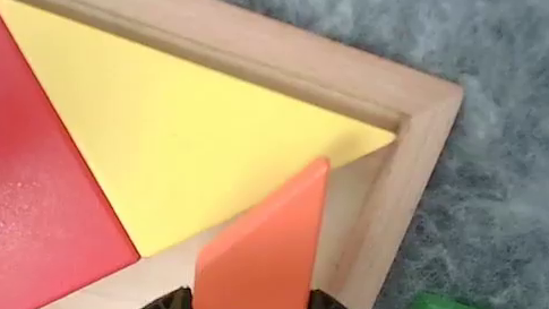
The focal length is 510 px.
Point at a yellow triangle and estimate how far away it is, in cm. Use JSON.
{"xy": [174, 137], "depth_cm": 12.7}
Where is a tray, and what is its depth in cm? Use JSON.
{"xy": [208, 31], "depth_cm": 11.8}
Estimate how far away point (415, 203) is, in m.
0.130
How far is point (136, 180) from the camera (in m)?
0.131
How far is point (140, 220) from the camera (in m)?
0.134
